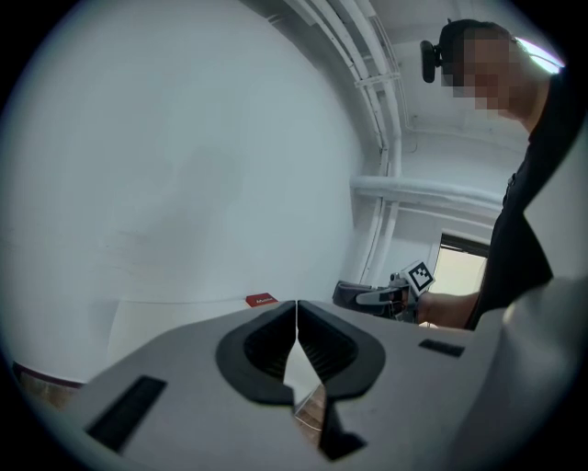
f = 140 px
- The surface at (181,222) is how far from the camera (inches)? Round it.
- 19 inches
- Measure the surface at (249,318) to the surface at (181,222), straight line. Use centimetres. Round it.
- 60 centimetres
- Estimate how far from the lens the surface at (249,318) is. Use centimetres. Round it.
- 7 centimetres
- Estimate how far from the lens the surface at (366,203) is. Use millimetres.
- 1819 millimetres
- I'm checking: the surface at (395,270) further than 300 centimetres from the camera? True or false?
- false
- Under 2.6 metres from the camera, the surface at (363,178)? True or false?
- true
